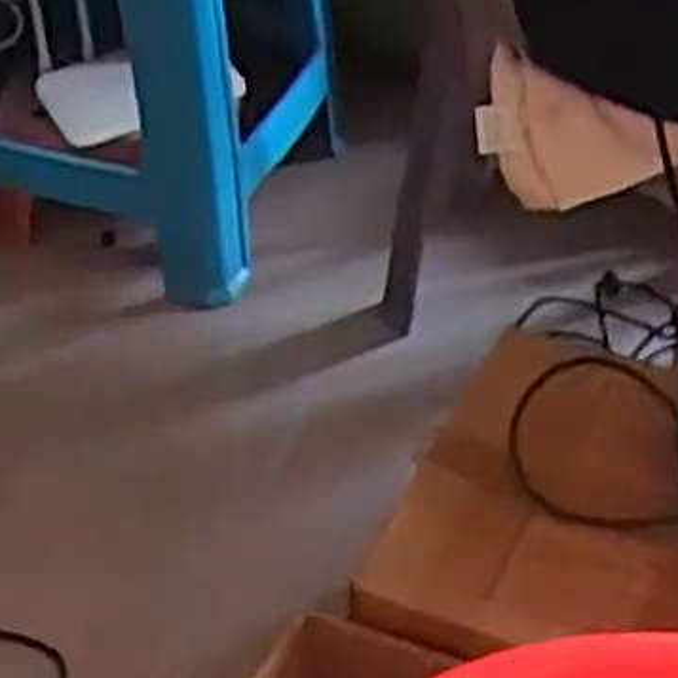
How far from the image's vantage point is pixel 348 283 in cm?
140.3

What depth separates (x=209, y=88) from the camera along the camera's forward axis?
131.3 cm

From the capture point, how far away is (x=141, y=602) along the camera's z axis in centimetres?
106.4

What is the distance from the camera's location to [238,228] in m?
1.379

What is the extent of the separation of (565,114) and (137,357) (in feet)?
1.574

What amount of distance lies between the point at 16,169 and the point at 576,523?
69.5 cm

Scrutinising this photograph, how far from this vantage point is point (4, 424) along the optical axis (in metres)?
1.221

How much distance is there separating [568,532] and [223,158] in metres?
0.603

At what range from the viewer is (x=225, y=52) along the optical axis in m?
1.350

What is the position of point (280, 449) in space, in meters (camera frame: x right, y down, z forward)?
(-0.054, 0.100, 1.204)

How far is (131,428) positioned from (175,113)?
0.330 metres

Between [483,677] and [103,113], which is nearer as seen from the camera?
[483,677]

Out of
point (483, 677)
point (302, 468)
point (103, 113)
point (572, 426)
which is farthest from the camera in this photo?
point (103, 113)

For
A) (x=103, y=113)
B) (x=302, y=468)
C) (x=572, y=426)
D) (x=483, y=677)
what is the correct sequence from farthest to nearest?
(x=103, y=113)
(x=302, y=468)
(x=572, y=426)
(x=483, y=677)

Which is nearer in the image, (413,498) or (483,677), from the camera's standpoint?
(483,677)

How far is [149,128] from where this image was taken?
4.382ft

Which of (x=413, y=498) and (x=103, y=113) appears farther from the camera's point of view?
(x=103, y=113)

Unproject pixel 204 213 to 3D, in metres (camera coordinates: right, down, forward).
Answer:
(-0.136, -0.125, 1.348)

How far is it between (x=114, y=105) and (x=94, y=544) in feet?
1.560

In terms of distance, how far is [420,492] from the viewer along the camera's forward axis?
97.0 cm

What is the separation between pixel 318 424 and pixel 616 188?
356mm

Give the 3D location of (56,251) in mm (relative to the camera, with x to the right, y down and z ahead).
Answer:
(-287, -89, 1342)

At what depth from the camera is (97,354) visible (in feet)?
4.279
